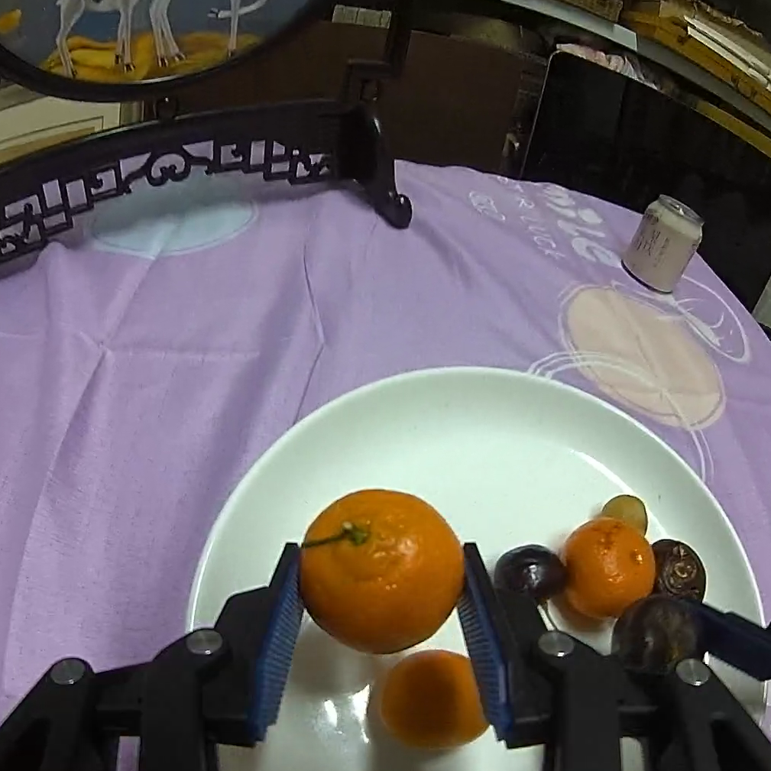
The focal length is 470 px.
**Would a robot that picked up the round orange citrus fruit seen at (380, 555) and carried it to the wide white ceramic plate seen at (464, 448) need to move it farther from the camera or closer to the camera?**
farther

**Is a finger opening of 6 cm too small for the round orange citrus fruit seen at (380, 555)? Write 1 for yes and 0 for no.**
0

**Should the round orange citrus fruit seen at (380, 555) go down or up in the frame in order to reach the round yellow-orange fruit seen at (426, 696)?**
down

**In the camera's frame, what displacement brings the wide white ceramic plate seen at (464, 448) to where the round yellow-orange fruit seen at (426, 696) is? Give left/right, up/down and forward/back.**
2.7 cm left, 7.5 cm down, 9.3 cm back

